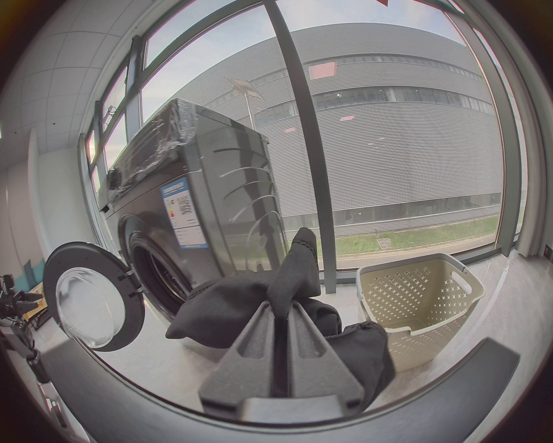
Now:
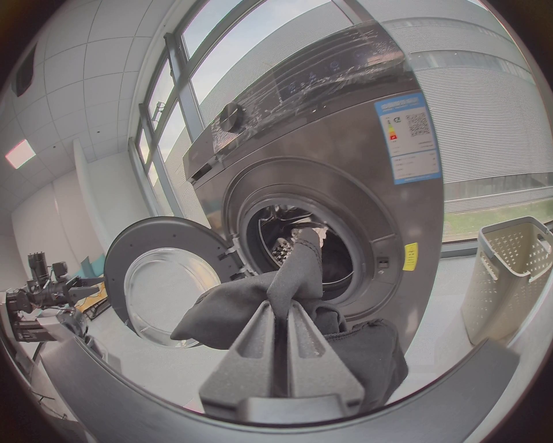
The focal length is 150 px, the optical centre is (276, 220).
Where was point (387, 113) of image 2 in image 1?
[167, 196]
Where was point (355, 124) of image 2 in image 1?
[155, 203]
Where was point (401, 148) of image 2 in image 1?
[178, 223]
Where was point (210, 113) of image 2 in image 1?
hidden
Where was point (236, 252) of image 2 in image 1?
[133, 274]
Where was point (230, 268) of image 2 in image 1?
[127, 288]
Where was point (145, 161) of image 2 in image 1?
[91, 161]
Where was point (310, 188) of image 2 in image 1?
[150, 239]
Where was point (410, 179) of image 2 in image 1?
[188, 246]
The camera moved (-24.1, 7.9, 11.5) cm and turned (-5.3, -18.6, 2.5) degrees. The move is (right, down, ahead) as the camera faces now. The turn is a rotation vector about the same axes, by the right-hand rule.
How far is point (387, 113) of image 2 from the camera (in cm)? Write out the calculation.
Same point in image 1: (167, 196)
Lens distortion: too large to triangulate
Depth ≈ 13.4 cm
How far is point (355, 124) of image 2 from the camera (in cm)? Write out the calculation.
Same point in image 1: (155, 203)
Lens distortion: too large to triangulate
Depth ≈ 16.2 cm
